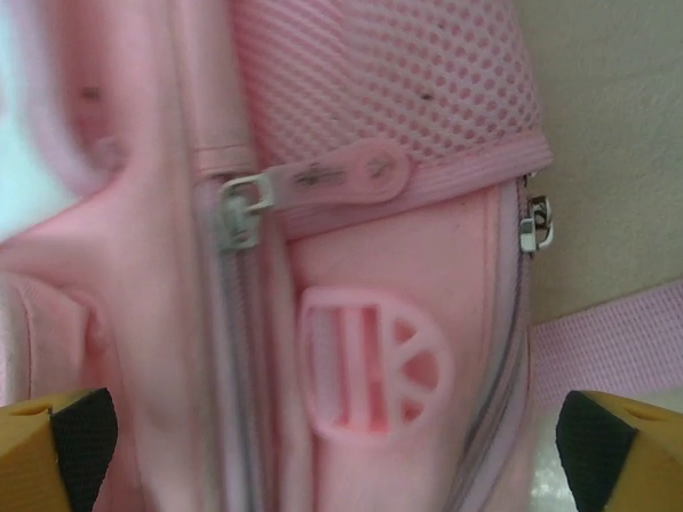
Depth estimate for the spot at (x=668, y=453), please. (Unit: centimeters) Close to 6.7 centimeters.
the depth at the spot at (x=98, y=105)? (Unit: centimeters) It's roughly 11.0 centimeters from the lens.
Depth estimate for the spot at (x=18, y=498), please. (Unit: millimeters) Roughly 68 millimeters.
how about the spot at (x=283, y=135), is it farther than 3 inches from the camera Yep.
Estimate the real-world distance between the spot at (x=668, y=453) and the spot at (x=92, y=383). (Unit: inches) 4.6 inches or so.
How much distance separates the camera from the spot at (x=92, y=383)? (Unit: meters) It's about 0.109 meters away.
